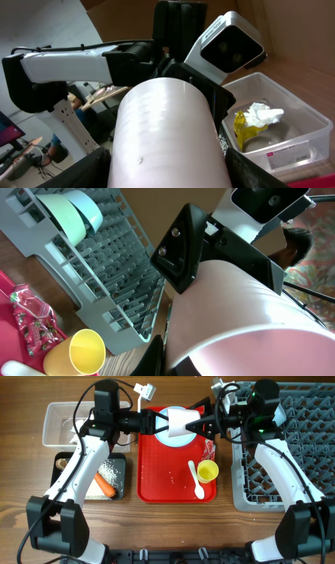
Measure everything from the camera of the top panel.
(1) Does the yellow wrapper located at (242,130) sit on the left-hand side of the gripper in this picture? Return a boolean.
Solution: False
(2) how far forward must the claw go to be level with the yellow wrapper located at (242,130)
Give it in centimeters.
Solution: 32.2 cm.
